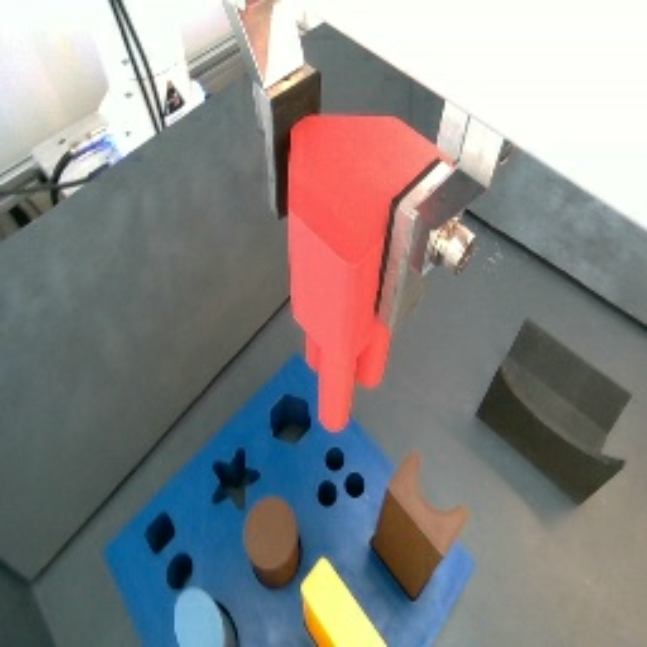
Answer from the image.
**Question:** The spot at pixel (205, 312) further away than the spot at pixel (286, 466)?
A) No
B) Yes
**Answer:** B)

**Question:** How much further from the camera does the spot at pixel (155, 39) appear to be than the spot at pixel (304, 602)?
A) 2.9 inches
B) 1.6 inches
C) 10.1 inches
D) 5.4 inches
**Answer:** C)

**Question:** Give me the range from the camera to the spot at pixel (489, 114).
A) 2.8 inches
B) 4.2 inches
**Answer:** A)

**Question:** From where this photo was taken, how far away is the spot at pixel (114, 155)?
A) 120.6 inches
B) 25.2 inches
C) 55.1 inches
**Answer:** B)

**Question:** Estimate how far from the lens the spot at pixel (170, 79) is.
A) 44.9 inches
B) 21.4 inches
**Answer:** B)

